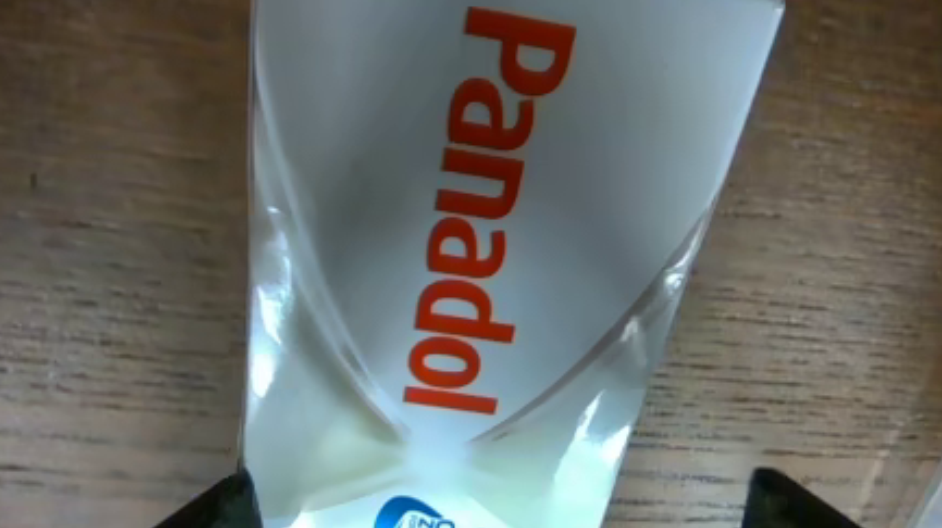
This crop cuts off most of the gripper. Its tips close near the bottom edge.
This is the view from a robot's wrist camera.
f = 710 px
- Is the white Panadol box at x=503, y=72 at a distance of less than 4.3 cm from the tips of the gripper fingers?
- no
